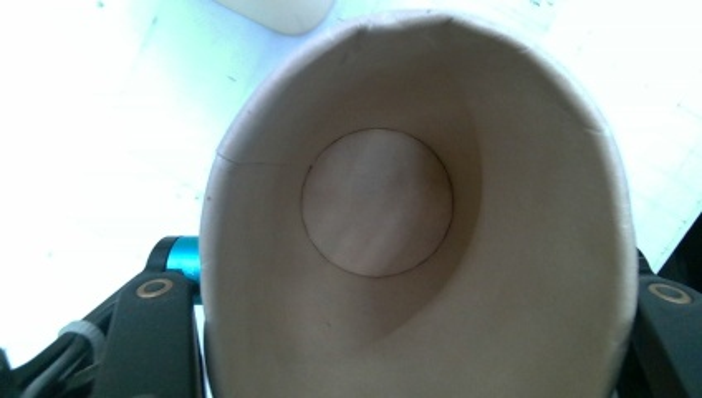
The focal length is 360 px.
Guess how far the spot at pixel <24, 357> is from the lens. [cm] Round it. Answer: 26
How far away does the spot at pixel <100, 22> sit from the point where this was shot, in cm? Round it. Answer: 24
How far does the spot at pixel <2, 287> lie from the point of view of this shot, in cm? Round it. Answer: 26
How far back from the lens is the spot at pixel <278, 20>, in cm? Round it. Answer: 23
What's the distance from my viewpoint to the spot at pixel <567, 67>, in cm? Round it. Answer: 22
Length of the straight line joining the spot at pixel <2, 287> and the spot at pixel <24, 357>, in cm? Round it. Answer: 5
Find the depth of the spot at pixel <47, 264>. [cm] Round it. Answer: 26
